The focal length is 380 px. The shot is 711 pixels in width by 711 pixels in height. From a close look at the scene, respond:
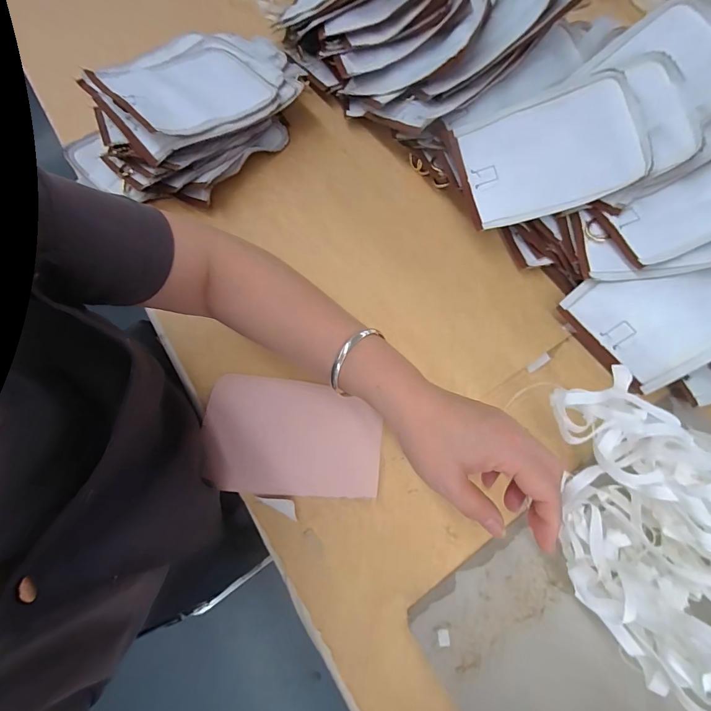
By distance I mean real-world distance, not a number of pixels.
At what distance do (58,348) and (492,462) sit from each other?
0.276 meters

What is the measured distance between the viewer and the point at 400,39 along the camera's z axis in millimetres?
481

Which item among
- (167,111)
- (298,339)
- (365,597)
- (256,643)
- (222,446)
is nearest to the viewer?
(298,339)

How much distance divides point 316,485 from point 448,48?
20.05 inches

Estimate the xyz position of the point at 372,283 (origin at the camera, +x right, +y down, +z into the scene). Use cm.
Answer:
(2.1, -8.7, 46.6)

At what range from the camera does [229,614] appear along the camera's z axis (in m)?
1.040

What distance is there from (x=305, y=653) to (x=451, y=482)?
3.392 feet

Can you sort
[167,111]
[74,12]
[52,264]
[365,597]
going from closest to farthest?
[52,264] → [365,597] → [167,111] → [74,12]

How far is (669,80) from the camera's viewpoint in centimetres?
37.6

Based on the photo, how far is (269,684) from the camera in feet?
3.135

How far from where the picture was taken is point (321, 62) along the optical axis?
0.531 meters

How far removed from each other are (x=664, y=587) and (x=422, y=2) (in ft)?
2.142

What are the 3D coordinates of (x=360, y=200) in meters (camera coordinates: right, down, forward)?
(0.006, -0.198, 0.491)

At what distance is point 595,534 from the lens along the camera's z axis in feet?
1.015

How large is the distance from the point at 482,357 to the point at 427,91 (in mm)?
321

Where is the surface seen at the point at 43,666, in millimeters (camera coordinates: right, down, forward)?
(-145, 144, 177)

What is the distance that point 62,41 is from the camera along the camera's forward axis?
1.143 meters

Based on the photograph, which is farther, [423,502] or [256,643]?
[256,643]

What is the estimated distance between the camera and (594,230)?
16.13 inches

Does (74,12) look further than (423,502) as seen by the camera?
Yes

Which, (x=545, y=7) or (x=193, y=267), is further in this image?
(x=545, y=7)

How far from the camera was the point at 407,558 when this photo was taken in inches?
13.83

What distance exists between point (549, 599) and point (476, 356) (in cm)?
23.7
